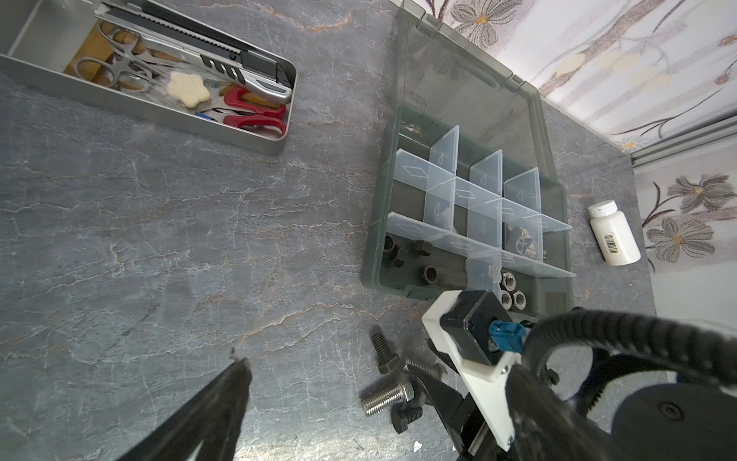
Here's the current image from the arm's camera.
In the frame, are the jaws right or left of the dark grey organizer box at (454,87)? Left.
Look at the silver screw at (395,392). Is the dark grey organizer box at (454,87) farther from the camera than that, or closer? Farther.
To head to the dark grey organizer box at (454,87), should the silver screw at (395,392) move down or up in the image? Up.
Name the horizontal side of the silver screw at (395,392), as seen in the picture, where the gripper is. Left.
